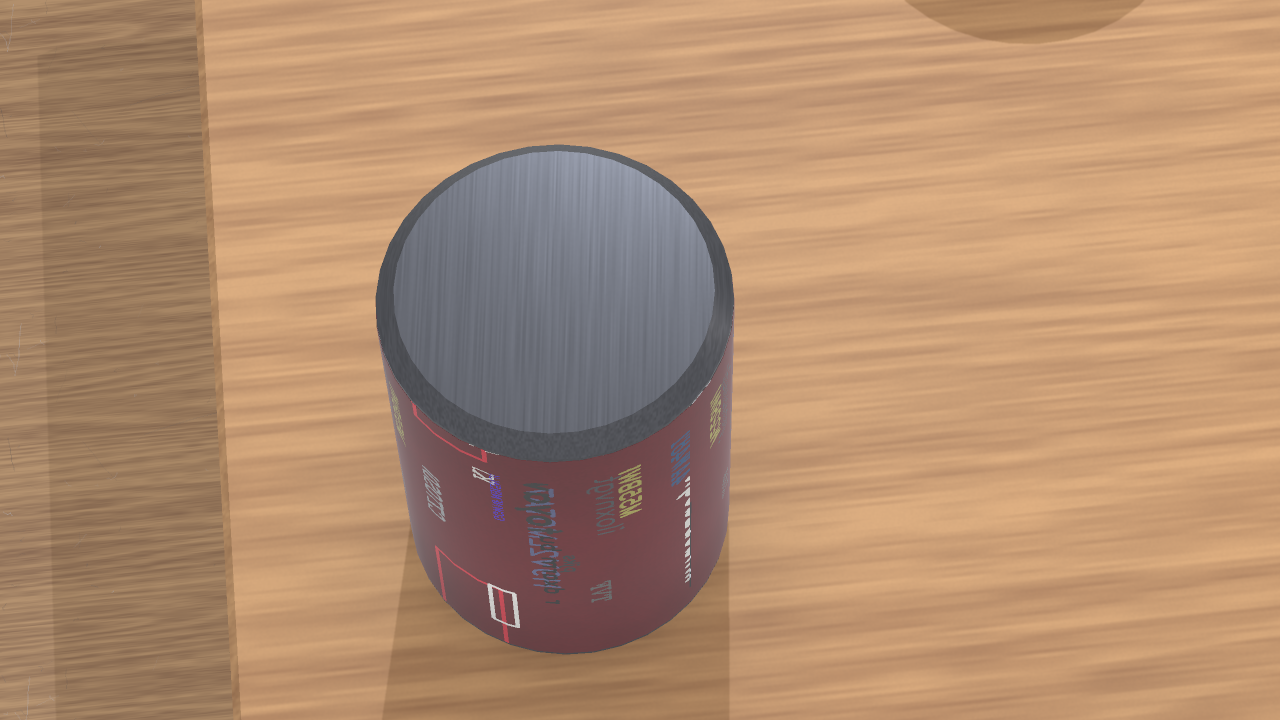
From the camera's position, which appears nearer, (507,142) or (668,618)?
(668,618)

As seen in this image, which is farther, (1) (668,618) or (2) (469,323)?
(1) (668,618)

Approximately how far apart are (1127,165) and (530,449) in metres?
0.219

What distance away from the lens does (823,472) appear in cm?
79.7

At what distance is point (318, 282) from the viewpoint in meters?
0.822

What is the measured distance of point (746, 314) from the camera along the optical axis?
2.679 feet

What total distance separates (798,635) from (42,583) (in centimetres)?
90.0

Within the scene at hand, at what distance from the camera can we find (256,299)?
2.690 ft

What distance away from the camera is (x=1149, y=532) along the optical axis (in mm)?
789

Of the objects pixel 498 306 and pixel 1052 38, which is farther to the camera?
pixel 1052 38

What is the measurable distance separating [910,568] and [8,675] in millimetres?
893

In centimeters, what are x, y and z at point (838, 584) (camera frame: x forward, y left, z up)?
(78.4, -4.6, -5.2)

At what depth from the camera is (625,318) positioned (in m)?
0.692

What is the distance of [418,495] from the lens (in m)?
0.737

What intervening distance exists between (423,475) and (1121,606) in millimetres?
171

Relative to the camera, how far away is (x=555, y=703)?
0.771m

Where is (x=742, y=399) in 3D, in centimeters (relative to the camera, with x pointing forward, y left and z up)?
(80.6, -2.4, -0.9)

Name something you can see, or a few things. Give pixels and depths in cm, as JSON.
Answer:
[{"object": "can", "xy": [561, 394], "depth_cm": 68.4}]
